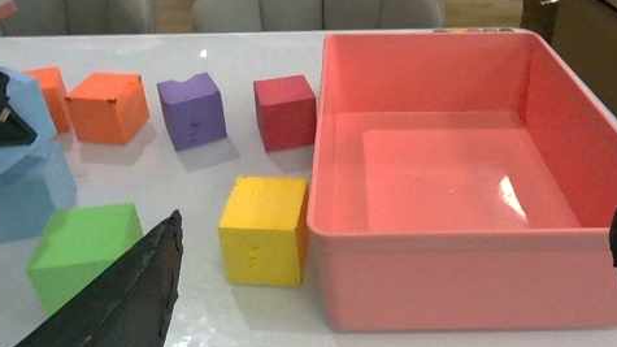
Input: What vertical jog, in the gripper's frame, puts the fingertips in line with the pink bin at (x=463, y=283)? (in inches)
Output: Down: 8.0 inches.
Input: side-to-side offset of the pink bin from fingertips
(in inches)
Output: Right: 3.1 inches.
Input: Compute the distance along the gripper's forward axis from the finger tips to the pink bin. (in inches)
Output: About 6.4 inches.
